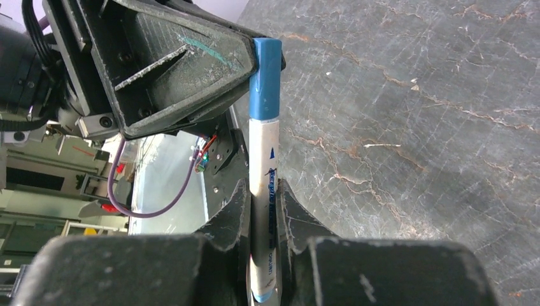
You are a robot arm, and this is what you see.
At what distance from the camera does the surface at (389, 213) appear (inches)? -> About 8 inches.
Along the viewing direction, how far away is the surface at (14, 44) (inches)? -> About 7 inches.
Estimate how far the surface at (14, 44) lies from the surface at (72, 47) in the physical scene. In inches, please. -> About 3 inches.
